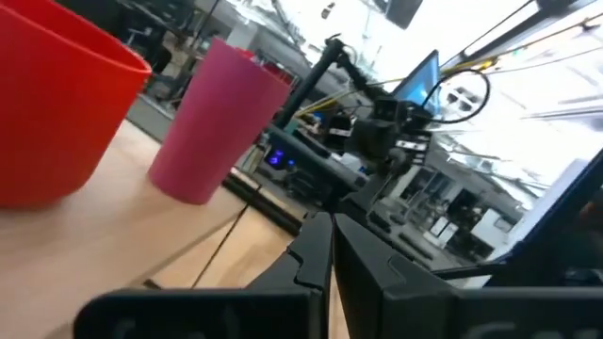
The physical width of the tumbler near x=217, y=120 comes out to 3 inches.
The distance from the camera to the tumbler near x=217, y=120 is 10 inches.
